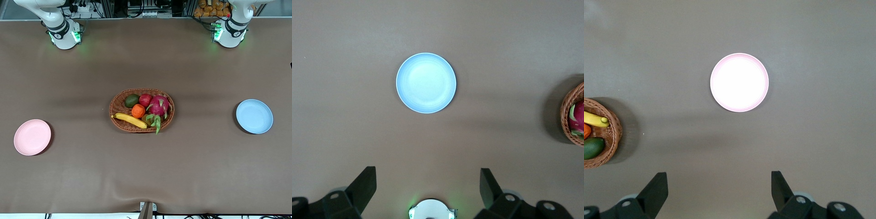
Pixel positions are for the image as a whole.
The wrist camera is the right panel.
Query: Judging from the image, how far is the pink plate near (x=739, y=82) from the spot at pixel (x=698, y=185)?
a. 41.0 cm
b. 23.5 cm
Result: a
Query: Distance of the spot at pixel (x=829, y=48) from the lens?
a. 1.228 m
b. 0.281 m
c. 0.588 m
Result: c
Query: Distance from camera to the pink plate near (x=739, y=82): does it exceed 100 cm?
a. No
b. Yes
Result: a
